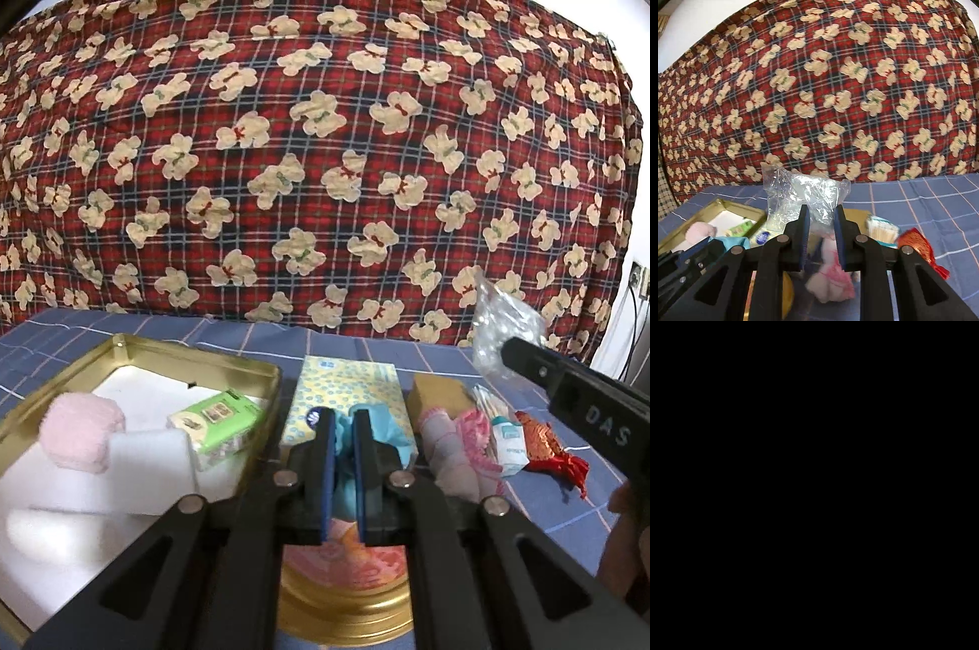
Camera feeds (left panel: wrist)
Between the small white packet at column 509, row 445 and the spot at column 159, row 289, the one that lies farther from the camera is the spot at column 159, row 289.
The red tasselled charm at column 550, row 448 has a depth from the camera of 9.0 in.
Measured from the camera, the white sponge block at column 153, row 463 is 5.8 in away.
In the comparison between the green tissue pack at column 220, row 422 and the spot at column 318, row 308, the closer to the camera is the green tissue pack at column 220, row 422.
Seen from the camera, the spot at column 190, row 333 lies further off than the spot at column 228, row 387 by about 5.2 in.
The range from the camera to the spot at column 183, row 119 is 13.1 in.
The spot at column 383, row 330 is more remote from the camera than the spot at column 236, row 272 by 2.9 in.
